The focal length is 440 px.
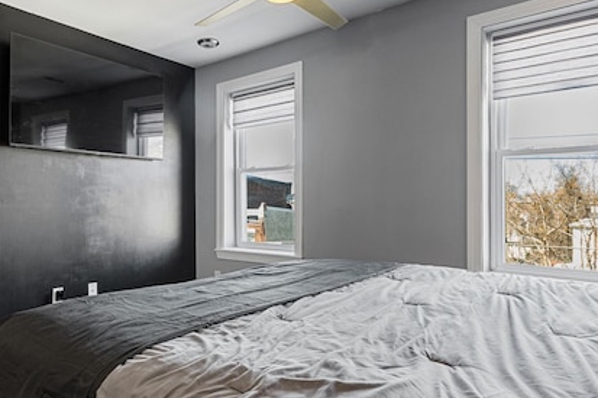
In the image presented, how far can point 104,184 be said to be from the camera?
3698mm

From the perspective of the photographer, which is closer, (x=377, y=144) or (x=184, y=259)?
(x=377, y=144)

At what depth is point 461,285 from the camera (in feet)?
6.34

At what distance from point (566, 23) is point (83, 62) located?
3.35 m

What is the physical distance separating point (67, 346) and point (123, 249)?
2.99 meters

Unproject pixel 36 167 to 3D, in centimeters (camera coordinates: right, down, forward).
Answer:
(-203, -25, 316)

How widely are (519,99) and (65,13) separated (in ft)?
10.7

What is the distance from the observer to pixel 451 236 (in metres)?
3.08

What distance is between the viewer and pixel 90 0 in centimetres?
299

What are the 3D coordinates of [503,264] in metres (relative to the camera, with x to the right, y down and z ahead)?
(1.28, 0.42, 3.04)

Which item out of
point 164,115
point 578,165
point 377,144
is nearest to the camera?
point 578,165

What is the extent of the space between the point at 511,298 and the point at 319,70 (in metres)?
2.55

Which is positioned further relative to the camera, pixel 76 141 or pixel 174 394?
pixel 76 141

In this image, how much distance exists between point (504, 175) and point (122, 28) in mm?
3095

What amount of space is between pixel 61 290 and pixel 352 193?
2.44 meters

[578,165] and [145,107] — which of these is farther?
[145,107]

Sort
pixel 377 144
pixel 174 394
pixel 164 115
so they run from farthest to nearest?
pixel 164 115 → pixel 377 144 → pixel 174 394

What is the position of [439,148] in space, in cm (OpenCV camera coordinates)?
(93, -34, 315)

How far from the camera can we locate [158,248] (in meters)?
4.21

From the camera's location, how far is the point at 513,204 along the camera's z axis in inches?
120

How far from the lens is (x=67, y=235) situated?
338 cm

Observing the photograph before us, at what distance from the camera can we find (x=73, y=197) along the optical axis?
11.3ft

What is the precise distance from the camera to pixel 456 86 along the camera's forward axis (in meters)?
3.09
